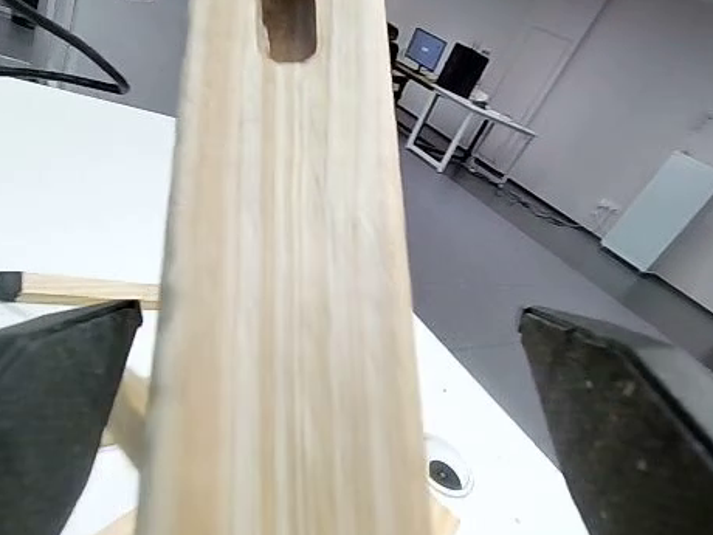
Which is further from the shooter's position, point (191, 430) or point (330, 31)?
point (330, 31)

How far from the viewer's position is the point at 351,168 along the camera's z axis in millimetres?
73

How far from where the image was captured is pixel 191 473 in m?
0.060

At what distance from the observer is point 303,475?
64mm

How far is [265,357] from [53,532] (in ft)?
0.158

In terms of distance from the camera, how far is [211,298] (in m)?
0.061

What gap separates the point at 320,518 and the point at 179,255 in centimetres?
4.3

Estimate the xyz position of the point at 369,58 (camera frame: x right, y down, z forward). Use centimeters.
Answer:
(0.2, -3.4, 7.8)

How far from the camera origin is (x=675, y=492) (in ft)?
0.218

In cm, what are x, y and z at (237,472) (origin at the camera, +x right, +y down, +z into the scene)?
(-1.6, 2.7, 6.2)

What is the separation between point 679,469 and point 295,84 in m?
0.079

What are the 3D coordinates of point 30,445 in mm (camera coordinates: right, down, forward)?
(-46, 25, 64)

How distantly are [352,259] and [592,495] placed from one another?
0.059 metres

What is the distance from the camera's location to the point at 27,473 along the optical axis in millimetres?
64

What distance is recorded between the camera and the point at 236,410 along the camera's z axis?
59 millimetres

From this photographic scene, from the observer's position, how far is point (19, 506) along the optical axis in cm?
6.2

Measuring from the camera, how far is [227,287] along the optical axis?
63 mm

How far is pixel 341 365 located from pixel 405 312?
0.012 meters

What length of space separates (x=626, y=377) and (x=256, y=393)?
0.176 feet
